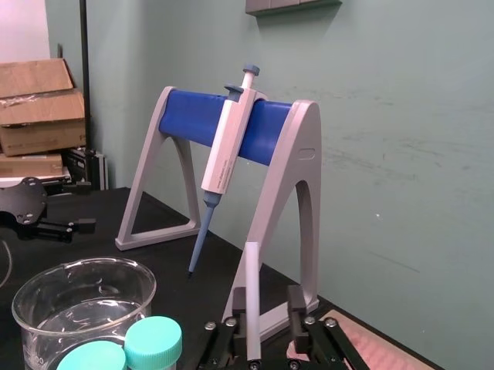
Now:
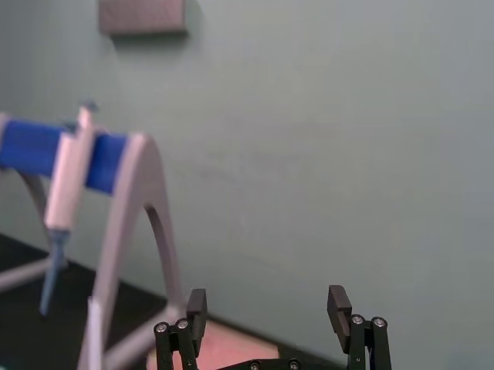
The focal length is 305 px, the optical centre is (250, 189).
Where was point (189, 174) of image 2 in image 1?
[322, 157]
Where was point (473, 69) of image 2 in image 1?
out of view
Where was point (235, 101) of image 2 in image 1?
[387, 77]
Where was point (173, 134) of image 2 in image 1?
hidden
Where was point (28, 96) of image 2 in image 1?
[179, 79]
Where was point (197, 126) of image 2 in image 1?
[337, 106]
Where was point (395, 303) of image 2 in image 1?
out of view
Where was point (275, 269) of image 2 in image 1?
[413, 274]
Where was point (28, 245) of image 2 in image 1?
[173, 209]
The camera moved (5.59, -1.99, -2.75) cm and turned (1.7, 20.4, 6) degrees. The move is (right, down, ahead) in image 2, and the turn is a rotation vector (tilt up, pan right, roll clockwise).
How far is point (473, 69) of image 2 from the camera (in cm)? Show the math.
Match in image 1: out of view, so can't triangulate
Estimated depth ≈ 51.4 cm
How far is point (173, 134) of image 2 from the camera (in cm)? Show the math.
Match in image 1: hidden, so can't triangulate
Estimated depth ≈ 77.7 cm
